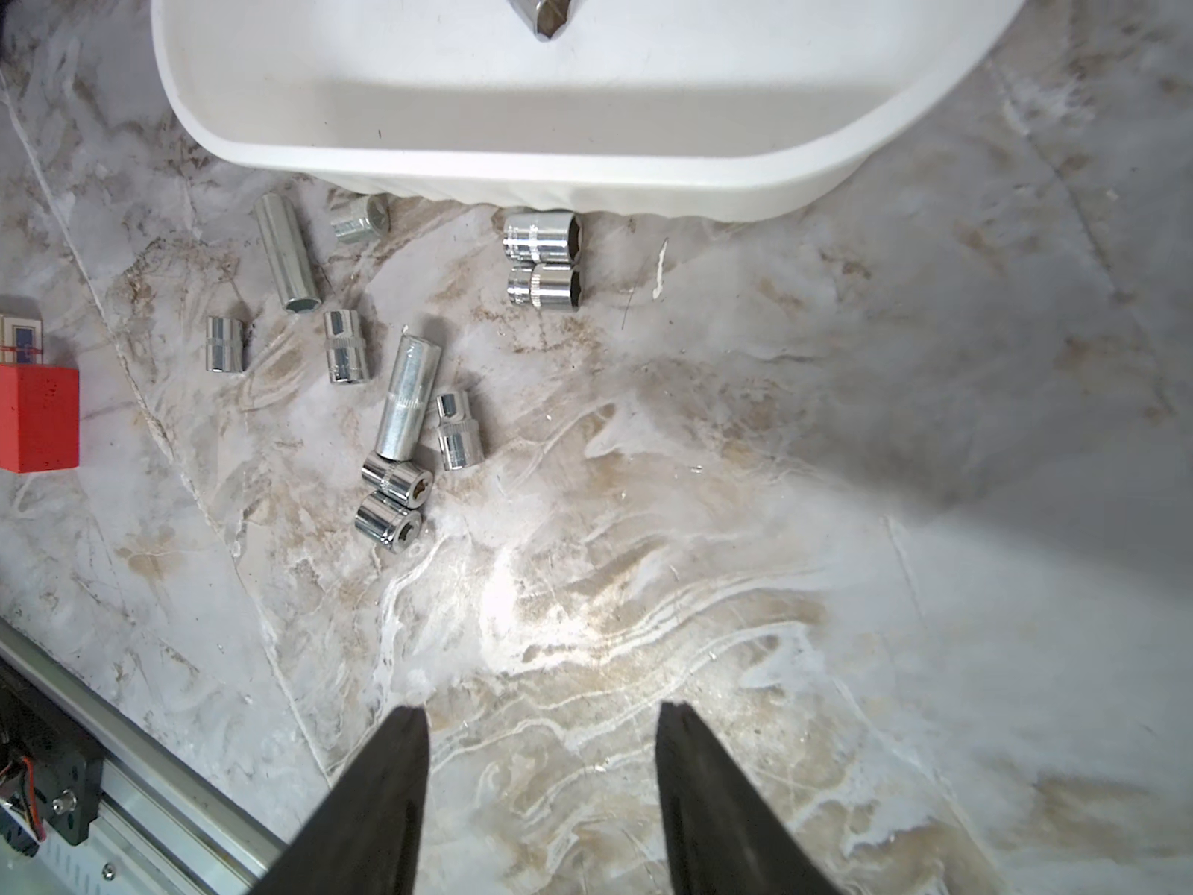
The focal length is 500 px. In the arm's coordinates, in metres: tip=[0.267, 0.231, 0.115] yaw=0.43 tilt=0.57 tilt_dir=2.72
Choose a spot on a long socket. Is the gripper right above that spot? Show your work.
Long socket: pixel (417, 356)
Spot straight below the gripper: (653, 579)
Gap right in the picture ≈ -0.093 m
Gap up in the picture ≈ 0.079 m
Picture right, in the arm's axes = (cos(yaw), sin(yaw)) = (cos(0.43), sin(0.43)) = (0.909, 0.417)
Picture up, in the arm's axes = (-sin(yaw), cos(yaw)) = (-0.417, 0.909)
Move = gap right × picture right + gap up × picture up = -0.093 × (0.909, 0.417) + 0.079 × (-0.417, 0.909) = (-0.117, 0.033) m
New position = tip + move = (0.267, 0.231) + (-0.117, 0.033) = (0.150, 0.264) m
Length of the move = √((-0.117)² + 0.033²) = 0.122 m
Lined up (within 0.02 m)? 0.122 ≥ 0.02, so no
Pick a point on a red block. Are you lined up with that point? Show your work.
Red block: pixel (35, 393)
Spot straight below the gripper: (653, 579)
Gap right in the picture ≈ -0.357 m
Gap up in the picture ≈ 0.068 m
Picture right, in the arm's axes = (cos(yaw), sin(yaw)) = (cos(0.43), sin(0.43)) = (0.909, 0.417)
Picture up, in the arm's axes = (-sin(yaw), cos(yaw)) = (-0.417, 0.909)
Move = gap right × picture right + gap up × picture up = -0.357 × (0.909, 0.417) + 0.068 × (-0.417, 0.909) = (-0.353, -0.087) m
New position = tip + move = (0.267, 0.231) + (-0.353, -0.087) = (-0.086, 0.144) m
Length of the move = √((-0.353)² + (-0.087)²) = 0.364 m
Lined up (within 0.02 m)? 0.364 ≥ 0.02, so no
